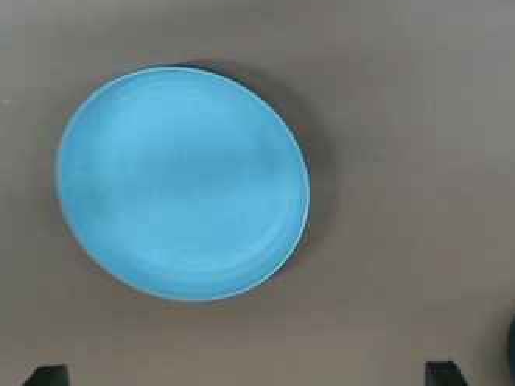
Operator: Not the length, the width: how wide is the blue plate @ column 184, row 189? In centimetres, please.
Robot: 20.3 centimetres
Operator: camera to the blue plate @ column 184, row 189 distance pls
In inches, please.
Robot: 19.6 inches
